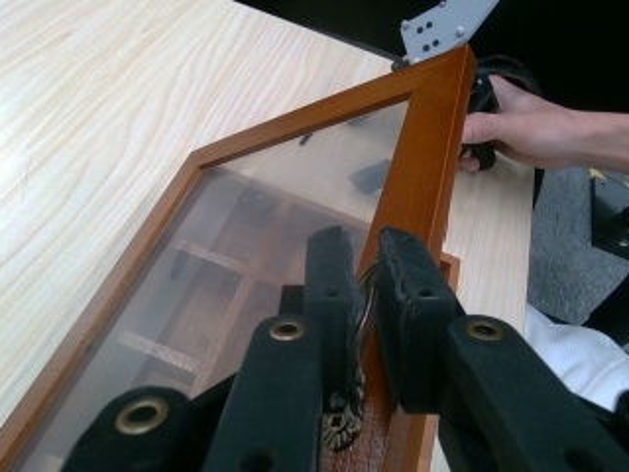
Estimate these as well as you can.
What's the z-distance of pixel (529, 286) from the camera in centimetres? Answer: 117.8cm.
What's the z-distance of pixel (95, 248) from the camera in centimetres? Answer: 31.1cm.
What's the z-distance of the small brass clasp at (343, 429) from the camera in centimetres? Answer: 8.5cm.
